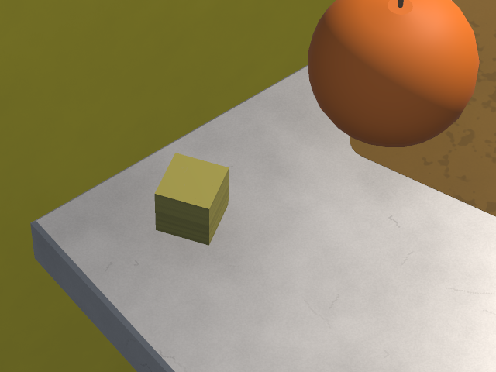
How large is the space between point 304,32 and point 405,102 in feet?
1.265

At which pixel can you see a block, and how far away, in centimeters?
(191, 198), 72.1 centimeters

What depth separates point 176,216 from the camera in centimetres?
72.9

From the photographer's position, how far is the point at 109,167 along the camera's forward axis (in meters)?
1.057

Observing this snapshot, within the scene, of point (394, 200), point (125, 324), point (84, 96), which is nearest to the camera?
point (125, 324)

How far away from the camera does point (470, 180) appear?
0.764 meters

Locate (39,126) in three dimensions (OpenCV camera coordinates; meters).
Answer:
(-0.123, -0.035, 0.984)

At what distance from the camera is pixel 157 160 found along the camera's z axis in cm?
76.8

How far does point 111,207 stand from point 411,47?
0.153 metres

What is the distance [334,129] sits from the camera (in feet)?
2.571

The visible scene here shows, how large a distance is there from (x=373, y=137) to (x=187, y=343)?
0.129 m

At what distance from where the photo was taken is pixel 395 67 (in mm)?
724

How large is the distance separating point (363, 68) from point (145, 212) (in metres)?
0.118

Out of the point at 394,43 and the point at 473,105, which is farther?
the point at 473,105

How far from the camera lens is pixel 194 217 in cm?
72.5

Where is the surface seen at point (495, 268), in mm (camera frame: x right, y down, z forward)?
(109, 36, 732)

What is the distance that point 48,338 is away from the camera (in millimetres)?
1137

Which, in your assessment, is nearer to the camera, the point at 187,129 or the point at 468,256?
the point at 468,256
